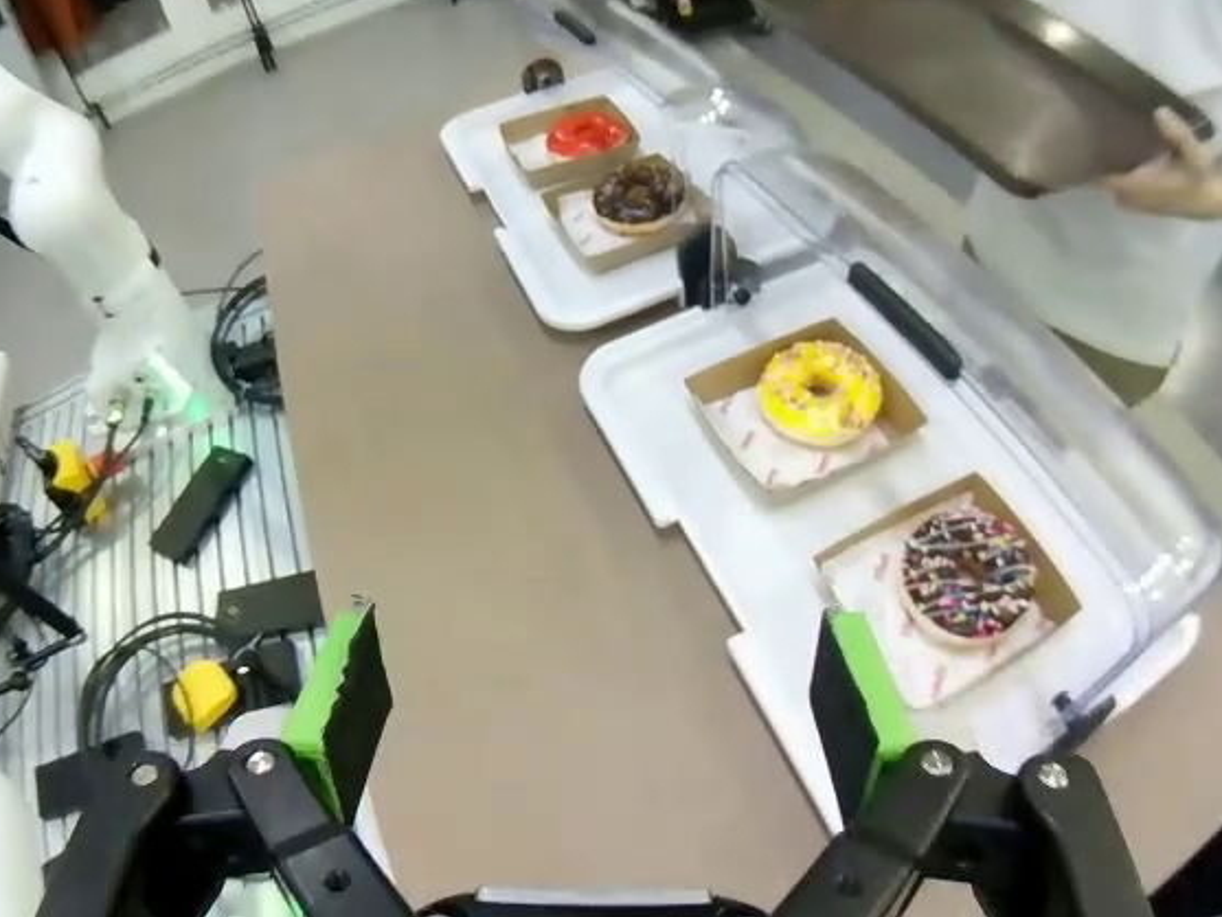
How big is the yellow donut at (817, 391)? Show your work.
Physical size ≈ 9.5 cm
Edges: (757, 393), (880, 393)
Apparent size = 880 − 757 = 123 px
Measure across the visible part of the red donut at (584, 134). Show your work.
Physical size ≈ 9.2 cm
Edges: (549, 134), (628, 134)
Apparent size = 628 − 549 = 79 px
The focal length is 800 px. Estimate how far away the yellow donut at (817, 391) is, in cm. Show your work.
Distance = focal length × physical size ÷ apparent size = 800 × 9.5 ÷ 123 = 61.8 cm
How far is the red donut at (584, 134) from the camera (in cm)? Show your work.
Distance = focal length × physical size ÷ apparent size = 800 × 9.2 ÷ 79 = 93.2 cm
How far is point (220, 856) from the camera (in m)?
0.098
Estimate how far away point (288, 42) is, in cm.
374.0
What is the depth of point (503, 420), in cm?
66.8
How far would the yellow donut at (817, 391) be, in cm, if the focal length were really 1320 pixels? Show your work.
Distance = focal length × physical size ÷ apparent size = 1320 × 9.5 ÷ 123 = 102.0 cm
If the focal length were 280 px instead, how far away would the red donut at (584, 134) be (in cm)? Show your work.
Distance = focal length × physical size ÷ apparent size = 280 × 9.2 ÷ 79 = 32.6 cm
